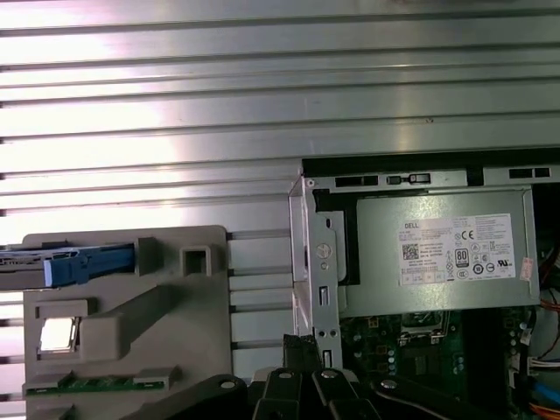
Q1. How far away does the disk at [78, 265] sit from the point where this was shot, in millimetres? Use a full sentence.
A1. From the viewpoint of this photo, the disk at [78, 265] is 238mm away.

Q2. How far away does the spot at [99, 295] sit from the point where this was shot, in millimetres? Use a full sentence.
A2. From the viewpoint of this photo, the spot at [99, 295] is 366mm away.

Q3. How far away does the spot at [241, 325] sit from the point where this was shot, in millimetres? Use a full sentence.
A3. From the viewpoint of this photo, the spot at [241, 325] is 375mm away.

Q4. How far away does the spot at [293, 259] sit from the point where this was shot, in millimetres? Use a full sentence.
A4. From the viewpoint of this photo, the spot at [293, 259] is 369mm away.

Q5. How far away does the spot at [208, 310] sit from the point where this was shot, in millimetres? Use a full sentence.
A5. From the viewpoint of this photo, the spot at [208, 310] is 371mm away.

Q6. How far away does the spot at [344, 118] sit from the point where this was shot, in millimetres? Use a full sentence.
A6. From the viewpoint of this photo, the spot at [344, 118] is 387mm away.

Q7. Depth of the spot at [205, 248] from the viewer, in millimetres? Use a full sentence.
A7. Judging by eye, the spot at [205, 248] is 334mm from the camera.

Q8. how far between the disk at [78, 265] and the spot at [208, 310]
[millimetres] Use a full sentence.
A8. The straight-line distance between the disk at [78, 265] and the spot at [208, 310] is 161mm.

